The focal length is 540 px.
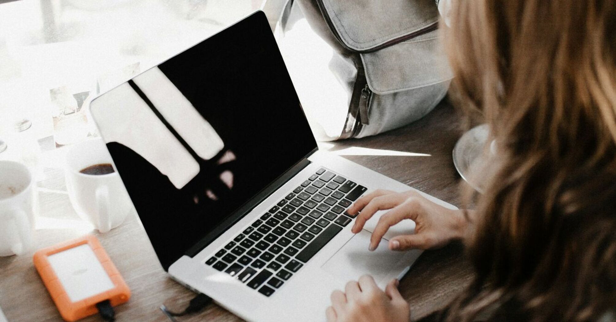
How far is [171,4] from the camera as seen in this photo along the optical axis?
1014 millimetres

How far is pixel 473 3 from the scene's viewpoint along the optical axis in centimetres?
53

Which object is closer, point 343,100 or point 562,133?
point 562,133

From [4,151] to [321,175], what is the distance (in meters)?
0.51

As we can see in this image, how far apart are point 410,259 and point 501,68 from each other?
32 cm

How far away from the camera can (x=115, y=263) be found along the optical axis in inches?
30.2

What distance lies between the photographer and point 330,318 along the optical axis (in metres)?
0.65

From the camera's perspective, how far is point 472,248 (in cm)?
61

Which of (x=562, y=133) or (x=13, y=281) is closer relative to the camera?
(x=562, y=133)

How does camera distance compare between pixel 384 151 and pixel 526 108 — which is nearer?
pixel 526 108

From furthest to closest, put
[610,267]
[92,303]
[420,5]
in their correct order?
[420,5] → [92,303] → [610,267]

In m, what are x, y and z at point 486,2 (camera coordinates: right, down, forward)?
(0.17, -0.15, 0.51)

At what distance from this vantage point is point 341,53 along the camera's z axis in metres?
0.95

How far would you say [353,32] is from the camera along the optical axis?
915 millimetres

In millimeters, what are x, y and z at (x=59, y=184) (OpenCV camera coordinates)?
(-423, 40, 922)

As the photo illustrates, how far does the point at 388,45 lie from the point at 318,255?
0.40 metres

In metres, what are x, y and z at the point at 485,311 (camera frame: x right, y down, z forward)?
(0.18, 0.16, 0.56)

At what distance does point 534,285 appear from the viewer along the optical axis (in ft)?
1.77

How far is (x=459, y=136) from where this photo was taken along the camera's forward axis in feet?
3.49

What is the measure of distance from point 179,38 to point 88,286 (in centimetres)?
55

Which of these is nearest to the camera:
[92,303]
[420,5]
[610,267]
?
[610,267]

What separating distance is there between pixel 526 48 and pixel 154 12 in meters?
0.72

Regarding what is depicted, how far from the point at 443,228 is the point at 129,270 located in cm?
45
